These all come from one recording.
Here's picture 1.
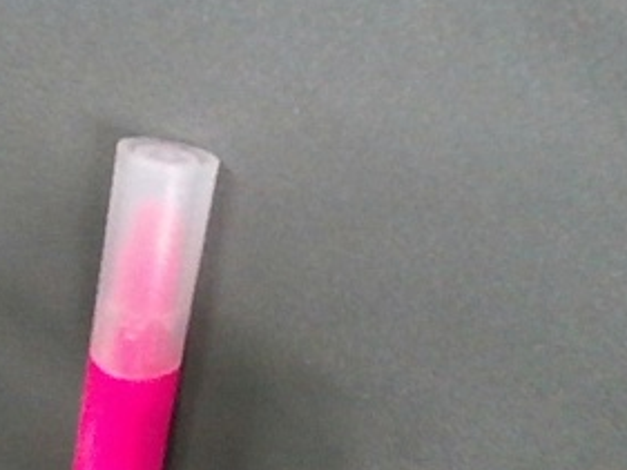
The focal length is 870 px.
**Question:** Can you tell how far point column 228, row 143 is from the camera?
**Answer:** The camera is 13.5 centimeters from point column 228, row 143.

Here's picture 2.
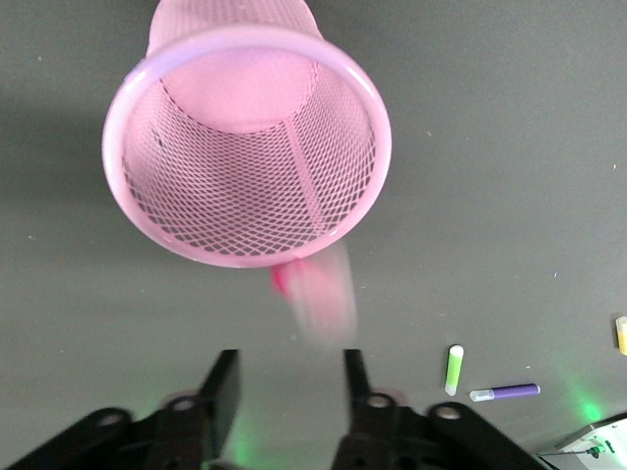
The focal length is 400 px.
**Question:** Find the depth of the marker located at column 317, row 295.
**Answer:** It's roughly 34.0 centimeters from the lens.

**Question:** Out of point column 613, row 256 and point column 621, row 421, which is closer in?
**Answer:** Should be point column 613, row 256.

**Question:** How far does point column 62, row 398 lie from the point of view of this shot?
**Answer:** Maybe 37.5 centimeters.

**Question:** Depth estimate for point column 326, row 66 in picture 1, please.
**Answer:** The camera is 13.1 centimeters from point column 326, row 66 in picture 1.

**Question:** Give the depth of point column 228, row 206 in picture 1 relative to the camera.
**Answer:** The depth is 13.8 centimeters.

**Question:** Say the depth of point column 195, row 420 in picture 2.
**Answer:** Close to 10.9 centimeters.

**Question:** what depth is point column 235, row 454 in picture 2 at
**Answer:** Approximately 57.3 centimeters.

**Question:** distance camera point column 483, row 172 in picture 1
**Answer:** Estimated at 13.5 centimeters.

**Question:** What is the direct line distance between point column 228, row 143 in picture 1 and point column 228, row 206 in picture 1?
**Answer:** About 1.0 centimeters apart.

